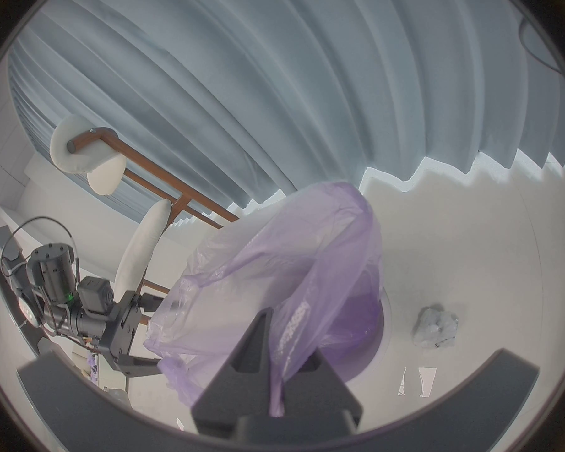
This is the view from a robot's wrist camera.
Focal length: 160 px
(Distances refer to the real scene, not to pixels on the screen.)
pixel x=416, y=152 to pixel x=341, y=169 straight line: 22 cm
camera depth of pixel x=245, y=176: 63 cm
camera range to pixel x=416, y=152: 34 cm
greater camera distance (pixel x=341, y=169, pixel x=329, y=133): pixel x=341, y=169
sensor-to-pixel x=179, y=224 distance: 150 cm
